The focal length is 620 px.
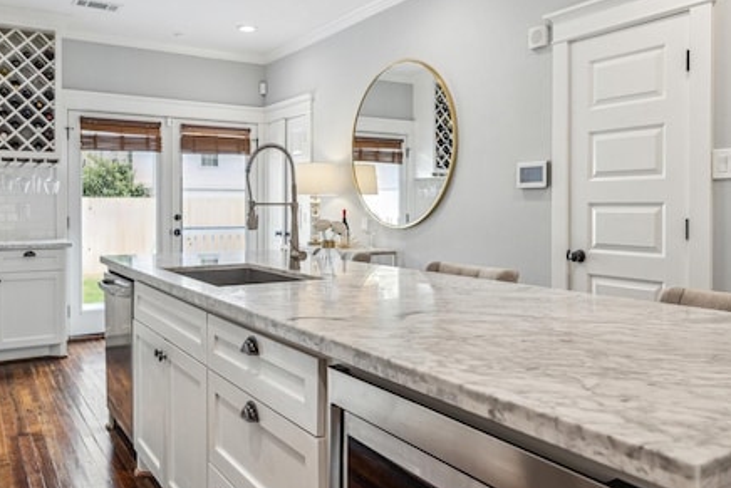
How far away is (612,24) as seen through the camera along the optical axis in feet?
9.91

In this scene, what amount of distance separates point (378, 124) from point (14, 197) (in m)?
2.99

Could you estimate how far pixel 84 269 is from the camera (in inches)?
211

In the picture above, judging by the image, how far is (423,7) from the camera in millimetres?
4195

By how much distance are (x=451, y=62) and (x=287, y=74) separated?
91.3 inches

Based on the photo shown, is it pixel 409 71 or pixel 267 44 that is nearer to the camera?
pixel 409 71

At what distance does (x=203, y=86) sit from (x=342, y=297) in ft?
15.6

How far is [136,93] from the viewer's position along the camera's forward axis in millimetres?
5498

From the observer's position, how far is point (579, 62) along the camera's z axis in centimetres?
322

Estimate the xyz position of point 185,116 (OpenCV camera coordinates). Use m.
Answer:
(-1.71, -1.21, 5.74)

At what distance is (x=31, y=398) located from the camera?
375 cm

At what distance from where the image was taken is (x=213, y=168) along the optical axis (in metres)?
5.98

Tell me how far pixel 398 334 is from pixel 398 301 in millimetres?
444

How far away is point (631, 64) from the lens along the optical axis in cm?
300

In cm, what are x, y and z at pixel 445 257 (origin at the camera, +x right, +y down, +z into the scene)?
(51, 8, 409)

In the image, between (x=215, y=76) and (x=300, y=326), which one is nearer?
(x=300, y=326)

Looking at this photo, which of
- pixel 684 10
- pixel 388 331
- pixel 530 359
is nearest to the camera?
pixel 530 359

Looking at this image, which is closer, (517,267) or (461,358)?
(461,358)

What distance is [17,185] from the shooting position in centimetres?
484

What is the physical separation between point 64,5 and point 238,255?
9.53 feet

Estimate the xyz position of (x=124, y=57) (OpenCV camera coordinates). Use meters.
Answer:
(-2.19, -1.69, 5.44)

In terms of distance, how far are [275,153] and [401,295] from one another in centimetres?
456

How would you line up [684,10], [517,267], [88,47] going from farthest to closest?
1. [88,47]
2. [517,267]
3. [684,10]
